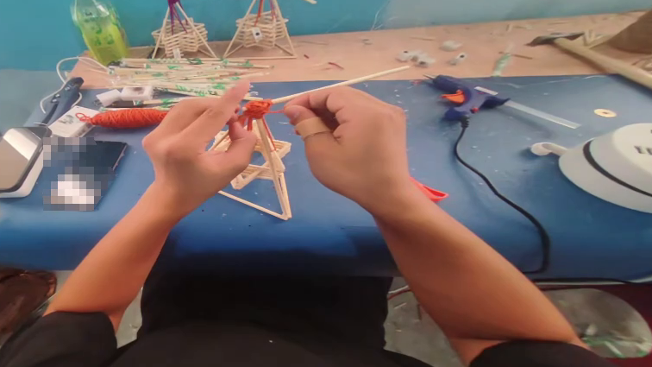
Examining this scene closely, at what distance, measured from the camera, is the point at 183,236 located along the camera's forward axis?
0.321 meters

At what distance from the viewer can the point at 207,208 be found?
33.0 cm

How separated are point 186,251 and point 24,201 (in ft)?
0.895

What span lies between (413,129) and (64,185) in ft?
1.774

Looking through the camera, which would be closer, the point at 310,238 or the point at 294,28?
the point at 310,238

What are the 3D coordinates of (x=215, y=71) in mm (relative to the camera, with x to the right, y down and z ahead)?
(-197, -290, 502)

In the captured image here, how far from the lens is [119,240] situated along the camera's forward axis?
0.231m

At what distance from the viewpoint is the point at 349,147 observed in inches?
9.23

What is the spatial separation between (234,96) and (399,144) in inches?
5.18

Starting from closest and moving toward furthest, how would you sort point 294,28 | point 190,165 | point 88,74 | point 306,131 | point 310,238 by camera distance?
point 190,165 → point 306,131 → point 310,238 → point 88,74 → point 294,28

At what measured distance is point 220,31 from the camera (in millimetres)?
622

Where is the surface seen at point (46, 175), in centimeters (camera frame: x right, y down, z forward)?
(-40.0, -1.4, 29.4)

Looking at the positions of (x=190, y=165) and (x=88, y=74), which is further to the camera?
(x=88, y=74)

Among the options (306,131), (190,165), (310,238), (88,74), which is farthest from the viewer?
(88,74)

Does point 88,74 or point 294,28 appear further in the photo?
point 294,28

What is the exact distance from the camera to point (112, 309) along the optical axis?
25.3cm

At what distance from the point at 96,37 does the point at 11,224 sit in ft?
1.633

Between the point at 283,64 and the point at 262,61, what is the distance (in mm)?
43

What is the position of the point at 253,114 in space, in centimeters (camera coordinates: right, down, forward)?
(-5.9, -8.0, 24.2)

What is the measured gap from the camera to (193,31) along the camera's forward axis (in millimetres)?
492

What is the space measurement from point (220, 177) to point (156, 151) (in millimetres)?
64

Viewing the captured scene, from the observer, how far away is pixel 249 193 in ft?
1.203

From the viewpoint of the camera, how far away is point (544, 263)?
0.463 metres
